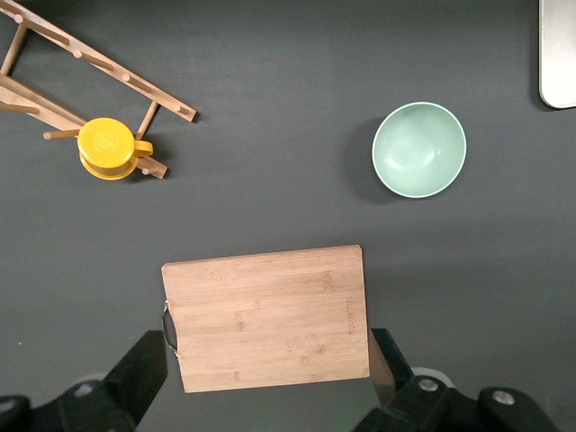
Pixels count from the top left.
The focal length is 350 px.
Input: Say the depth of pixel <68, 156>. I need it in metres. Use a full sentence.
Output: From where the picture was taken, pixel <68, 156> is about 0.556m away.
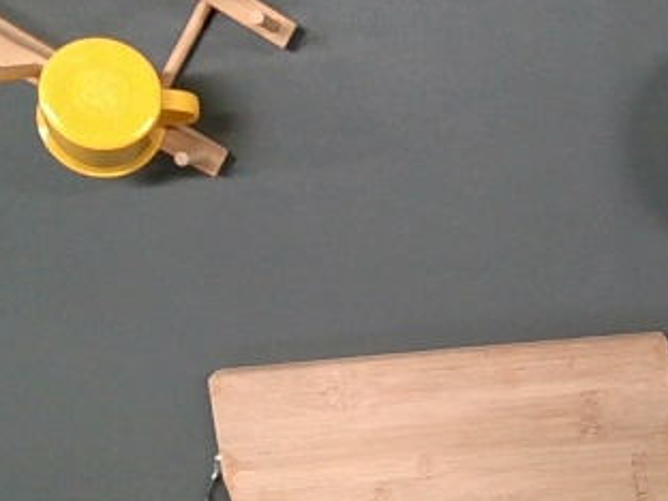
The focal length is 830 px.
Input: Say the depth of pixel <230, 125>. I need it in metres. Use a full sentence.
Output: From where the picture was taken, pixel <230, 125> is about 0.604m away.
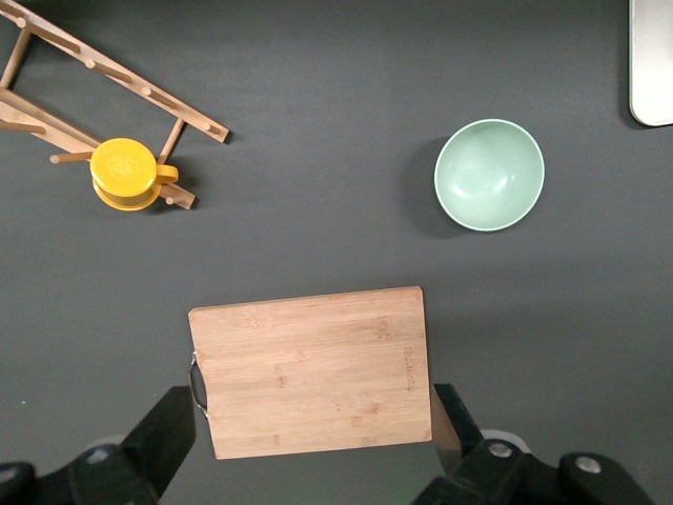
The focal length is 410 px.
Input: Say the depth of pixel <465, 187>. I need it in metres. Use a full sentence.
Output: From where the picture was taken, pixel <465, 187> is about 0.542m away.
